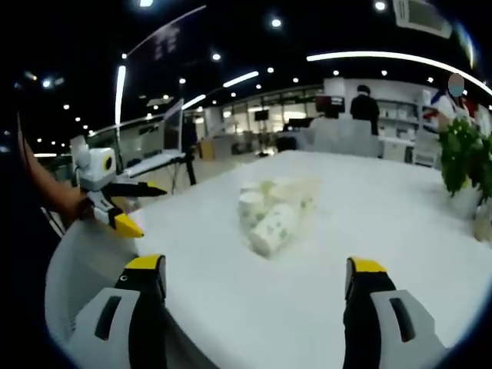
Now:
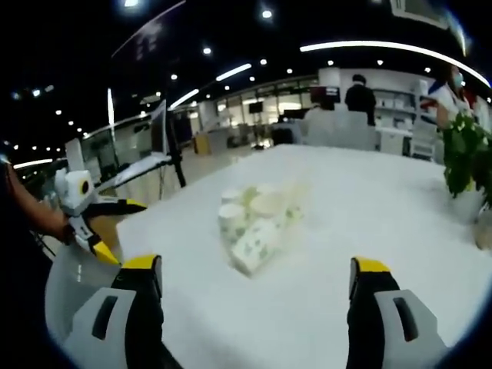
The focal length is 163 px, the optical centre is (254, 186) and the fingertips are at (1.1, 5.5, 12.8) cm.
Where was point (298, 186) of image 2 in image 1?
[310, 180]
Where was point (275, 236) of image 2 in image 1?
[293, 221]
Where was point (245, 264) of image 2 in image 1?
[267, 243]
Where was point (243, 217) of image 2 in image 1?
[262, 203]
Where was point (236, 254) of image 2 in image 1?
[258, 234]
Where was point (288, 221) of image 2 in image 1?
[302, 211]
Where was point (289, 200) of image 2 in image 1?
[303, 191]
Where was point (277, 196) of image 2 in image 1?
[293, 187]
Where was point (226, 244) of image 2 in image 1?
[245, 228]
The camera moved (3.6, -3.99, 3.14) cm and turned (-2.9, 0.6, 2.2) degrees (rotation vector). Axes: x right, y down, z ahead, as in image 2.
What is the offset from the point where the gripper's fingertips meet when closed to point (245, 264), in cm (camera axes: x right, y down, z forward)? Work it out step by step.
In image 1: (267, 243)
Lens distortion: too large to triangulate
Depth ≈ 23.2 cm
Right of the camera ≈ -1.3 cm
Down from the camera ≈ 12.2 cm
From the fingertips = (right, down, depth) − fingertips = (-1.3, 12.2, 23.2) − (1.1, 5.5, 12.8) = (-2.4, 6.7, 10.4) cm
Would closing now pinch that exact spot? no
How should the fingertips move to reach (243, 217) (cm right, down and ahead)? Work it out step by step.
In image 1: (262, 203)
Lens distortion: small
Without the rotation = (262, 203) rotated by (2.9, -0.6, -2.2) degrees = (261, 194)
Shift in y = 194 − 217 = -23 px
Pixels from centre = 194 − 186 = 8 px
Depth = (focal length × move down − pixels from centre × move ahead) / shift = (163 × (-3.99) − 8 × 3.14) / (-23) = (-650.37 − 25.12) / (-23) = -675.49 / (-23) = 29.4 cm
Right of the camera = (x − centre x) × depth / focal length = (243 − 254) × 29.4 / 163 = -2.0 cm
Down from the camera = (y − centre y) × depth / focal length = (217 − 186) × 29.4 / 163 = 5.6 cm
From the fingertips = (right, down, depth) − fingertips = (-2.0, 5.6, 29.4) − (1.1, 5.5, 12.8) = (-3.1, 0.1, 16.6) cm
Would closing now pinch that exact spot? no
